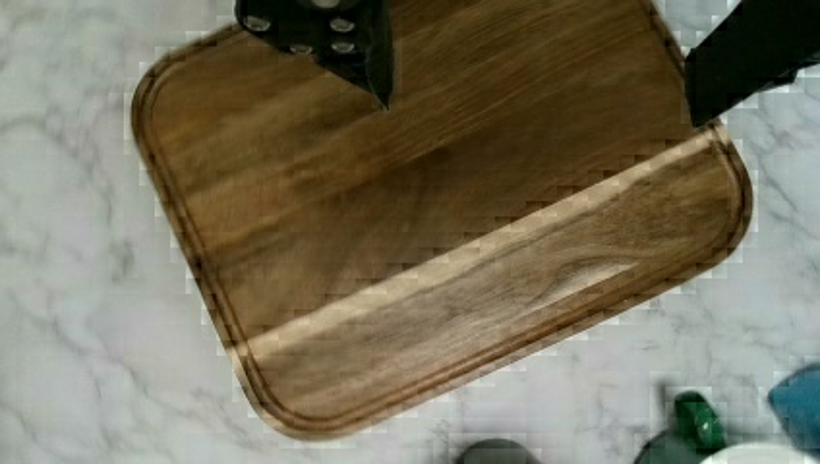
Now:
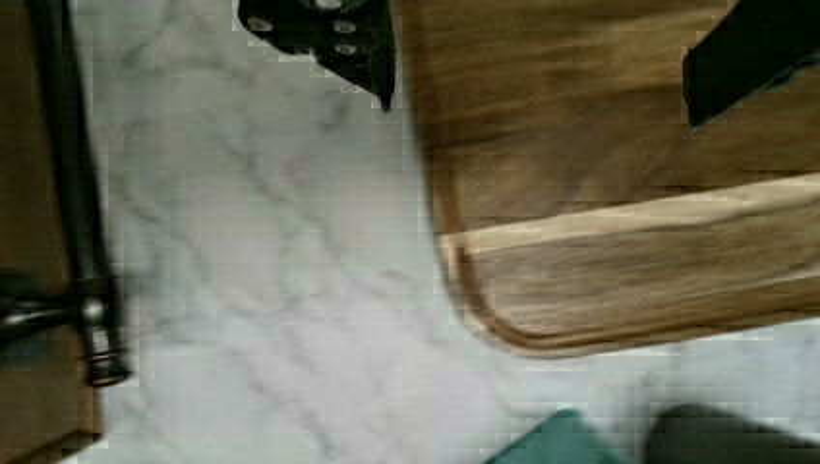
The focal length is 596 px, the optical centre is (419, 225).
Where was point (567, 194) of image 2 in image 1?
[331, 286]
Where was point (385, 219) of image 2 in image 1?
[182, 345]
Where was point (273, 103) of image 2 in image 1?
[64, 268]
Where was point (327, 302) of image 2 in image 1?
[145, 433]
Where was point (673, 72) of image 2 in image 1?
[396, 158]
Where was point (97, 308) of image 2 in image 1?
out of view
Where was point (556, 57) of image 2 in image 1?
[294, 171]
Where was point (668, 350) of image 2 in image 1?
[452, 397]
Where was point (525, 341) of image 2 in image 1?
[320, 425]
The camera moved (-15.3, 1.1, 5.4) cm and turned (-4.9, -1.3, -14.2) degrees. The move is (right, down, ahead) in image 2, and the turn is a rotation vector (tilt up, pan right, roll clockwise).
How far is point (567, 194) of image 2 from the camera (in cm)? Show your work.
Same point in image 1: (331, 286)
Lens distortion: small
With the camera's turn undone = (331, 286) rotated by (4.9, 1.3, 14.2) degrees = (339, 214)
Disparity in x = 339 - 567 = -228 px
Pixels from centre = 339 - 419 = -80 px
Depth = (focal length · move right - pixels from centre · move ahead) / disparity = (596 · (-15.3) - (-80) · 5.4) / (-228) = (-9118.8 - (-432)) / (-228) = -8686.8 / (-228) = 38.1 cm
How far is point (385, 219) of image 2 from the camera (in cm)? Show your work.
Same point in image 1: (182, 345)
Lens distortion: small
With the camera's turn undone = (182, 345) rotated by (4.9, 1.3, 14.2) degrees = (184, 234)
Disparity in x = 184 - 385 = -201 px
Pixels from centre = 184 - 419 = -235 px
Depth = (focal length · move right - pixels from centre · move ahead) / disparity = (596 · (-15.3) - (-235) · 5.4) / (-201) = (-9118.8 - (-1269)) / (-201) = -7849.8 / (-201) = 39.1 cm
